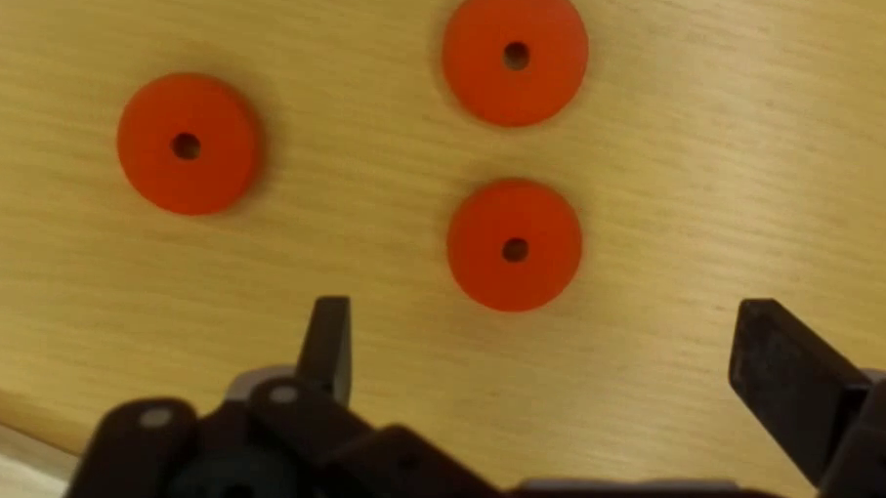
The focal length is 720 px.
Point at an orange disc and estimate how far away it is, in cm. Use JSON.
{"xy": [512, 242], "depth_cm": 19.8}
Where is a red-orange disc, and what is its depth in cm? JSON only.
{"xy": [517, 37], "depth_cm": 18.2}
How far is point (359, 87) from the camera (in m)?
0.193
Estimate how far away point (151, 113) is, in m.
0.184
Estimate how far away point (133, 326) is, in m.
0.207
